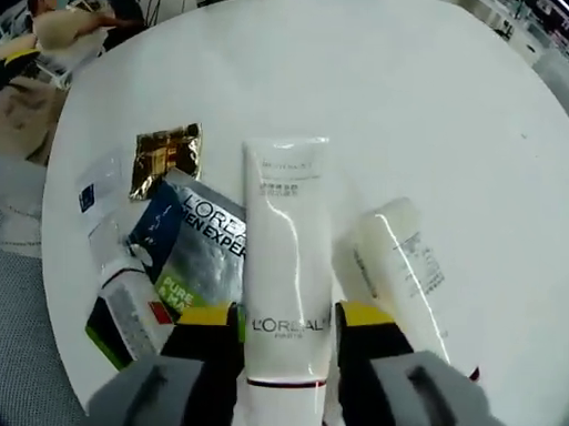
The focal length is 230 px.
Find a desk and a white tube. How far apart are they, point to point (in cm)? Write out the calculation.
Desk: pixel (467, 123), depth ≈ 18.6 cm
White tube: pixel (286, 279), depth ≈ 11.3 cm
Offset across the image ≈ 22.8 cm
Depth offset = 18.6 − 11.3 = 7.3 cm
Total distance = √(offset across the image² + depth offset²) = √(22.8² + 7.3²) = 23.9 cm
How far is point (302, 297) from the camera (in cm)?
10.8
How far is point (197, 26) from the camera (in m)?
0.267
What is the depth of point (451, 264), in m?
0.133
